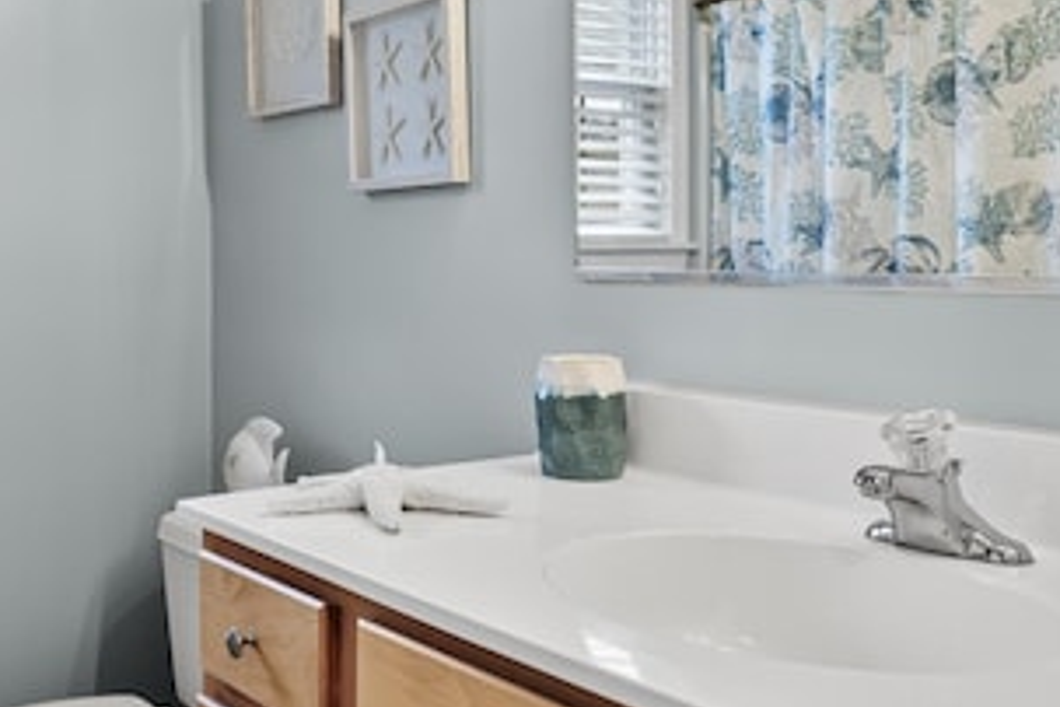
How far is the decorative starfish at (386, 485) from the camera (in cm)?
135.1
